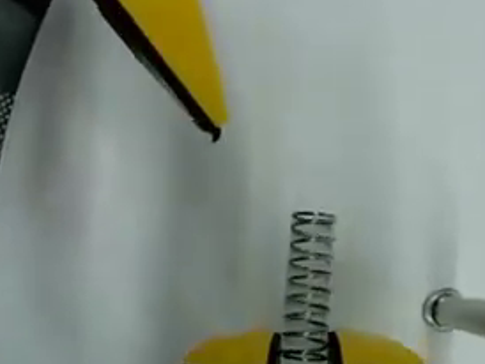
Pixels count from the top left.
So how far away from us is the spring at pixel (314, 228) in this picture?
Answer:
In camera coordinates, the spring at pixel (314, 228) has a depth of 13.5 cm.
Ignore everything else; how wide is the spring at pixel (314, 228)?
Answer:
The real-world width of the spring at pixel (314, 228) is close to 1.5 cm.
